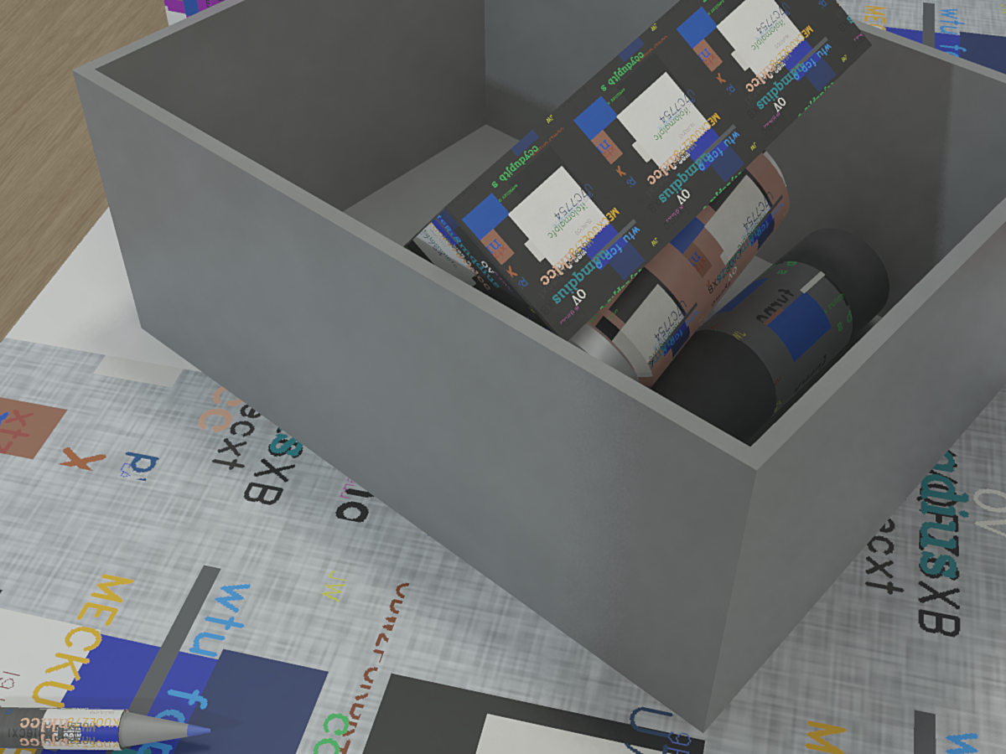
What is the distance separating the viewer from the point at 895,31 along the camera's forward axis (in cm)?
99.2

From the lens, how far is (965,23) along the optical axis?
1.00 m

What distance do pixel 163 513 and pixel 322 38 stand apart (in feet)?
0.95

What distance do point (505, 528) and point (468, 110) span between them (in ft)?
1.28

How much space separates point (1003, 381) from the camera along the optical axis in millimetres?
695

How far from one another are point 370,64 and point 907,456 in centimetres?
39.6

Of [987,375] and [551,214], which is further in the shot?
[987,375]

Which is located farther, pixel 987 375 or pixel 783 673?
pixel 987 375

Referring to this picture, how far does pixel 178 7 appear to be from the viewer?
2.375ft

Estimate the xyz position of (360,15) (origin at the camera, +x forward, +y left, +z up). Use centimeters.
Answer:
(74.6, 8.4, 21.4)

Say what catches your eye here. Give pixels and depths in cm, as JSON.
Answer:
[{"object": "box", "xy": [637, 154], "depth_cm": 52.4}]

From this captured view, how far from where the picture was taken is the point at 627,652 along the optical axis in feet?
1.82

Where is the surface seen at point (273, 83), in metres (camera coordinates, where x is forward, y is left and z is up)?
(0.718, 0.131, 0.167)

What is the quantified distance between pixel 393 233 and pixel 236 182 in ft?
0.78

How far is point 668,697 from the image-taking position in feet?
1.81

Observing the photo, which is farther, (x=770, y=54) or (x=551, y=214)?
(x=770, y=54)

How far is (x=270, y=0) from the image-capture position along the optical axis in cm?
68.8

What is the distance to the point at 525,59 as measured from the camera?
0.83 metres
